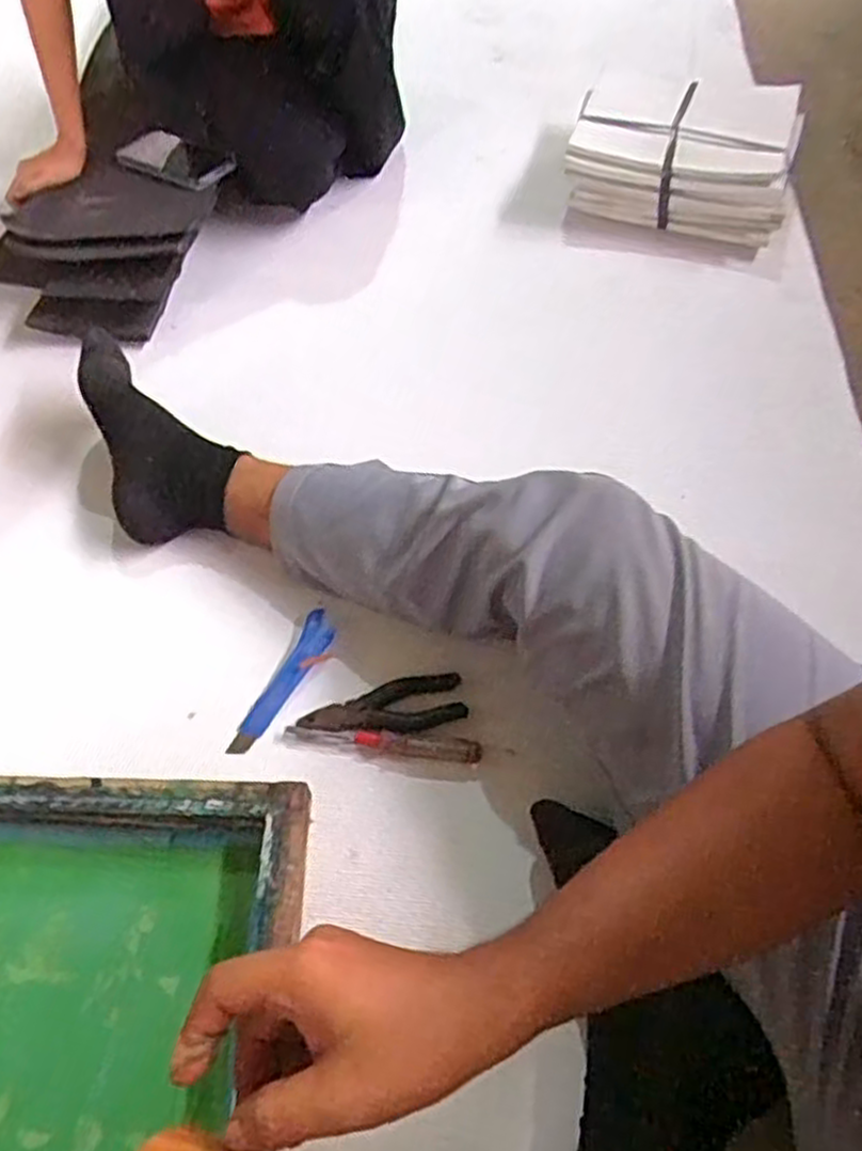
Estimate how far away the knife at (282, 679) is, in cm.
75.1
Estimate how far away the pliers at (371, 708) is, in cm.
72.1
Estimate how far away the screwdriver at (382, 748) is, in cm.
69.8
